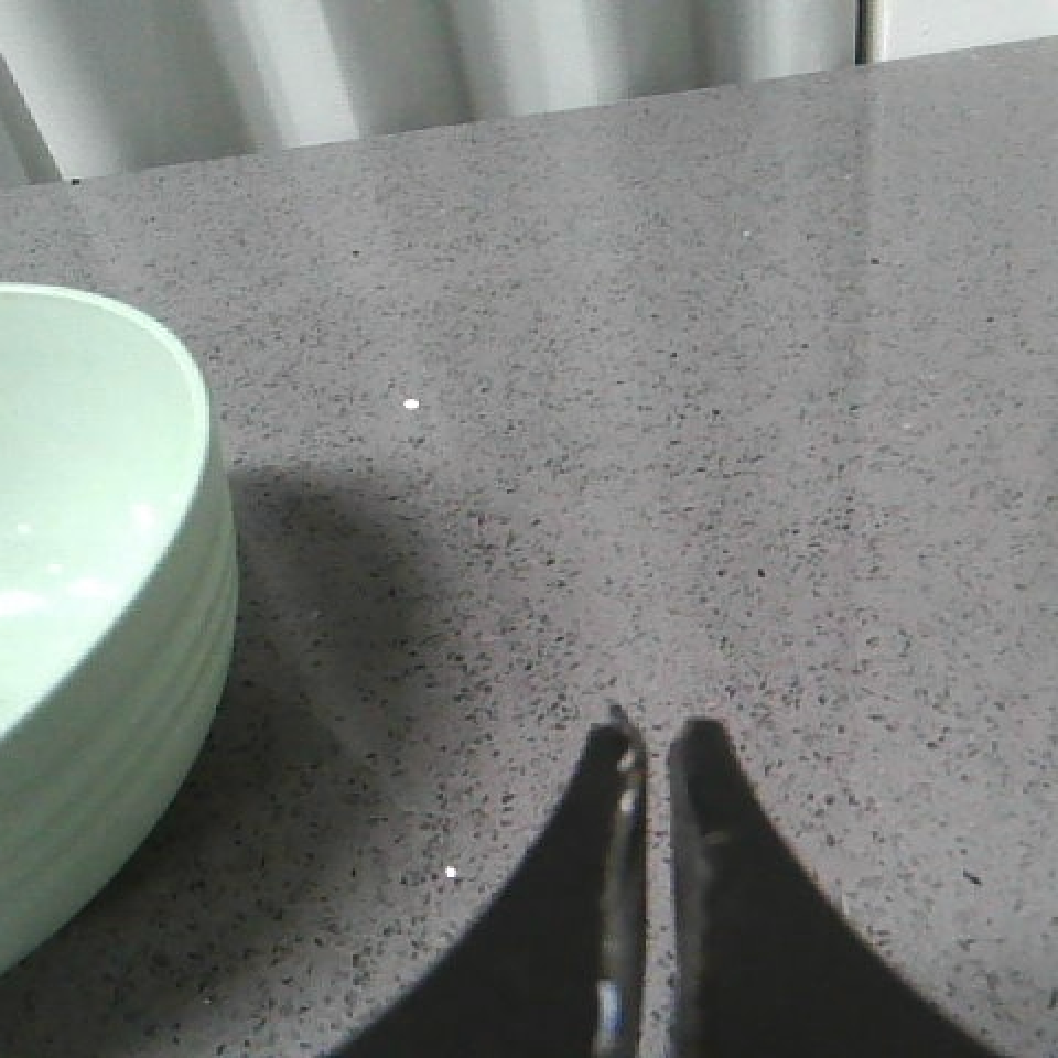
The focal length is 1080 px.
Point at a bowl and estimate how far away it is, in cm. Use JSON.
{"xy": [84, 552], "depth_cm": 31.2}
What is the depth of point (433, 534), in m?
0.338
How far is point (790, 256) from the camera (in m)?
0.440
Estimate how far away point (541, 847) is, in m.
0.087
